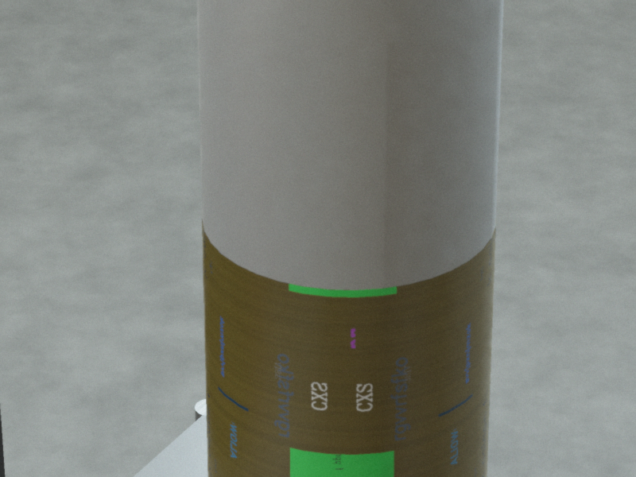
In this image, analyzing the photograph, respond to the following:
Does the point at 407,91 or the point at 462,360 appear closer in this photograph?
the point at 407,91

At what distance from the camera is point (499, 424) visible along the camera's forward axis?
2.884 m

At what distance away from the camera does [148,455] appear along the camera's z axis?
2.834 metres

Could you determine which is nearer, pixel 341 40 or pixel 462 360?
pixel 341 40

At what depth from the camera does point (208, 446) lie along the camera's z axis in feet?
2.831

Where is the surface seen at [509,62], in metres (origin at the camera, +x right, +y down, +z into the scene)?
(0.250, -0.231, 3.639)

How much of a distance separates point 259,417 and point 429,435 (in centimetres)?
5.1

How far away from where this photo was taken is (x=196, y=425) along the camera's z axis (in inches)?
39.95

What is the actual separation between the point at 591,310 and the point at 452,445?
7.435 feet

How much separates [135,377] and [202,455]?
1974mm

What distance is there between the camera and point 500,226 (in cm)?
325.2

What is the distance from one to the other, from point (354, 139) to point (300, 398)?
8.8 centimetres

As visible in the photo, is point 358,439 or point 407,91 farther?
point 358,439

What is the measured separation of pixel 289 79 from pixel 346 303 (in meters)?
0.071

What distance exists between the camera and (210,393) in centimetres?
84.8

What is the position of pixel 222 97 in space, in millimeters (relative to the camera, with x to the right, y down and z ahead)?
(-27, -40, 785)

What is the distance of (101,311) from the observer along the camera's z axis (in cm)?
308.5

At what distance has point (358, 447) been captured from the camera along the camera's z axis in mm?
820

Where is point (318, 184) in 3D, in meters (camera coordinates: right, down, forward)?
(0.000, -0.015, 0.778)

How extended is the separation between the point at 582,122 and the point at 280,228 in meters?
2.723

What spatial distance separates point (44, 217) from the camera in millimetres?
3273
